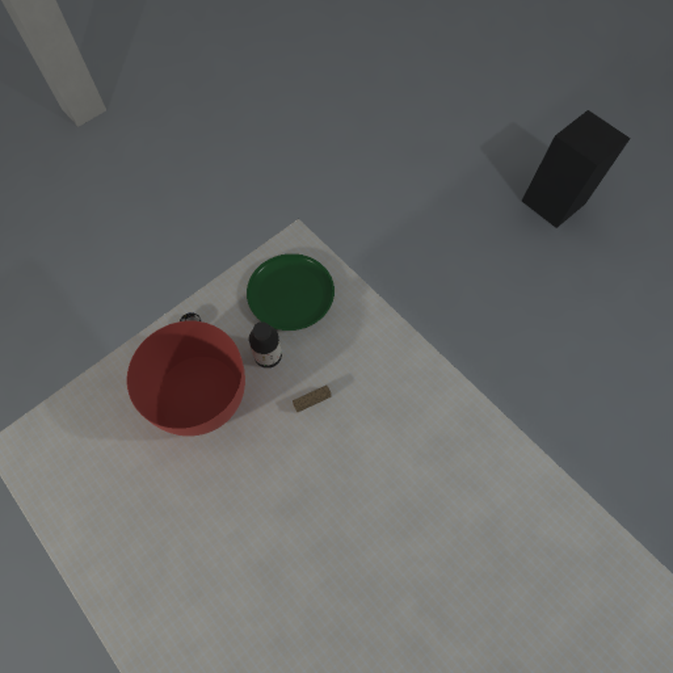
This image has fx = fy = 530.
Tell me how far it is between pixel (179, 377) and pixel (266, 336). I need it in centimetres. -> About 20.5 cm
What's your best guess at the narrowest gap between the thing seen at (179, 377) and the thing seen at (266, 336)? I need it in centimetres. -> About 2.5 cm
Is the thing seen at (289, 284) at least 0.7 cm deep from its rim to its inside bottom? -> Yes
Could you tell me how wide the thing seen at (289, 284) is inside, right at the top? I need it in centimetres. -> About 16.6 cm
